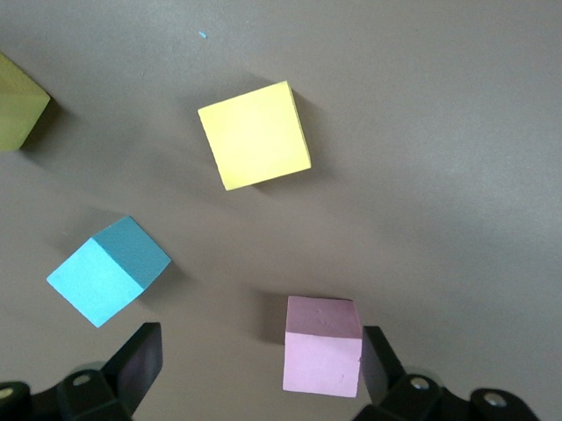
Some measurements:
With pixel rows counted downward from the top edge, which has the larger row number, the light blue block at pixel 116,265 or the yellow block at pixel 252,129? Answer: The light blue block.
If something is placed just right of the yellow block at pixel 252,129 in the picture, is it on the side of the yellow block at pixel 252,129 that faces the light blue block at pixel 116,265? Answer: No.
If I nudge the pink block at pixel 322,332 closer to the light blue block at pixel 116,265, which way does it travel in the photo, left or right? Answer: Left.
